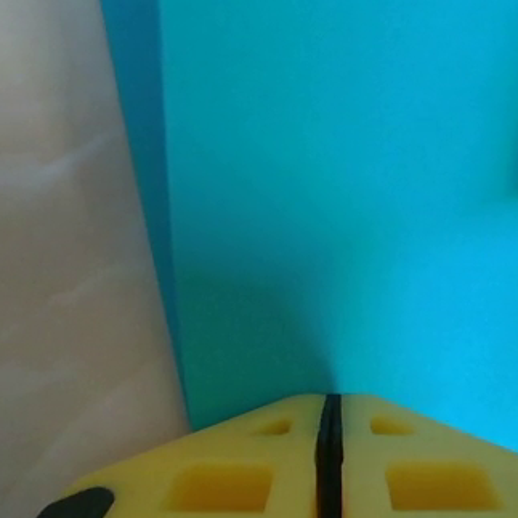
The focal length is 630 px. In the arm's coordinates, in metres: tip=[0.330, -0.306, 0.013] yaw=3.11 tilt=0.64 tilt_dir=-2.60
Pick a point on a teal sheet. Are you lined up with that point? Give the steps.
Teal sheet: at (403, 4)
Spot straight below the gripper: (328, 424)
Error right in the picture ≈ 0.010 m
Error up in the picture ≈ 0.061 m
Picture right, in the arm's axes = (cos(yaw), sin(yaw)) = (cos(3.11), sin(3.11)) = (-1.000, 0.032)
Picture up, in the arm's axes = (-sin(yaw), cos(yaw)) = (-0.032, -1.000)
Move = error right * picture right + error up * picture up = 0.010 * (-1.000, 0.032) + 0.061 * (-0.032, -1.000) = (-0.012, -0.061) m
New position = tip + move = (0.330, -0.306) + (-0.012, -0.061) = (0.318, -0.367) m
Length of the move = sqrt((-0.012)^2 + (-0.061)^2) = 0.062 m
Lined up (within 0.02 m)? 0.062 >= 0.02, so no
